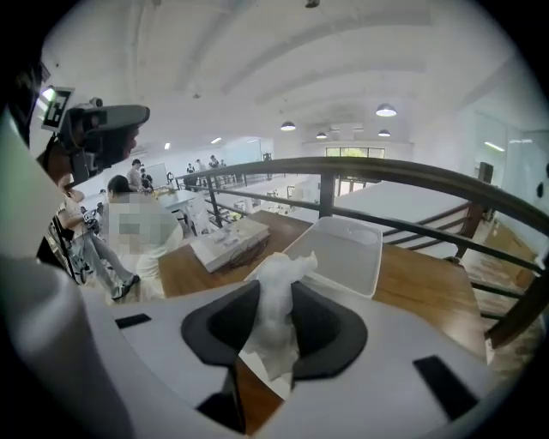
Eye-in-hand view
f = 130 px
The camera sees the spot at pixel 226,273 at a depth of 14.9 in.
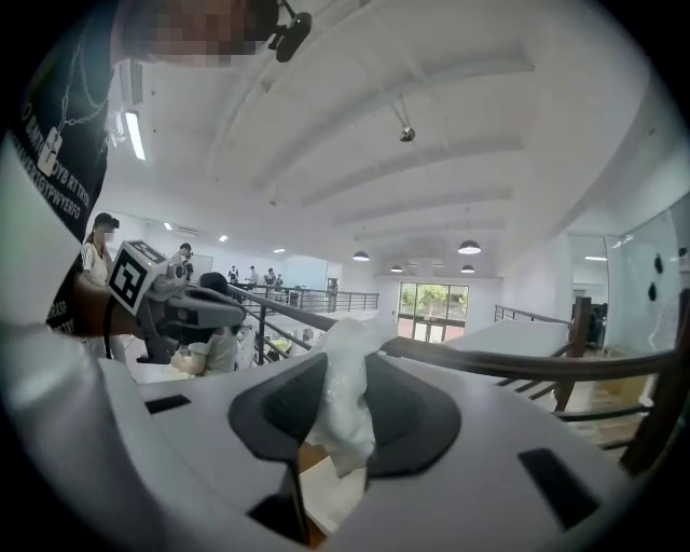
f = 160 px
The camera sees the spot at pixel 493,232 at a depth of 168.3 in.
